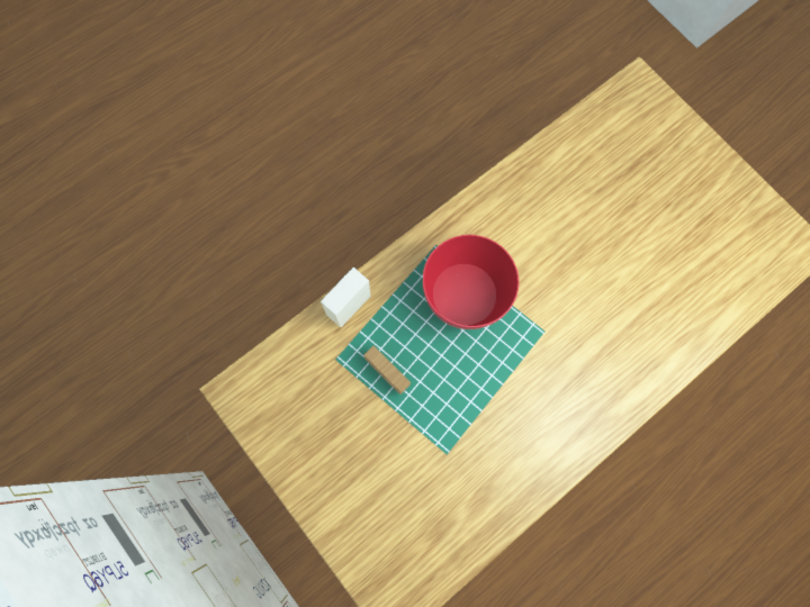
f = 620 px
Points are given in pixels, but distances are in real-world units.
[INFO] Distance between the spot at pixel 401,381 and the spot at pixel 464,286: 20.6 cm
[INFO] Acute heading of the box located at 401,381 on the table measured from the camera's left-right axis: 45°
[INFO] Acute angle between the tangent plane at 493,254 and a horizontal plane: 79°
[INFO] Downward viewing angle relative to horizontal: 76°
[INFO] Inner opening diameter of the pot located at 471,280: 15.0 cm
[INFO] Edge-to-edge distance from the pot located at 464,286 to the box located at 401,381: 10.7 cm
